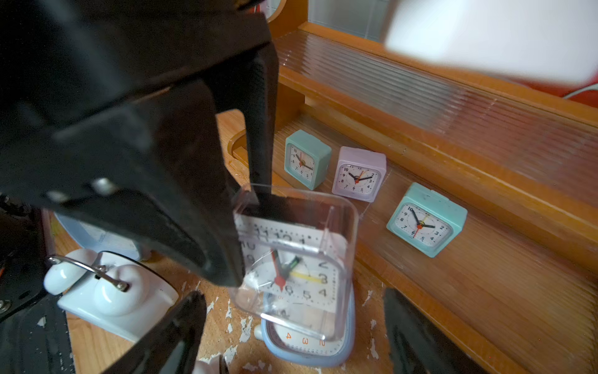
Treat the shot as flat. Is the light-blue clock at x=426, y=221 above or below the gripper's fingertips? Above
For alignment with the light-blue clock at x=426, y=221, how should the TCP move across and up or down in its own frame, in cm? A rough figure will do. 15 centimeters to the right; 5 centimeters down
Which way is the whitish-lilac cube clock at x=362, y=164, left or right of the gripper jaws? Right
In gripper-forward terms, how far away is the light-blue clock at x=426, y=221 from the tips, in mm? 128 millimeters
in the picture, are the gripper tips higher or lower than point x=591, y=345 Higher
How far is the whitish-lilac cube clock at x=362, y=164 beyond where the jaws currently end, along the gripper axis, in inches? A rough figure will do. 7 inches
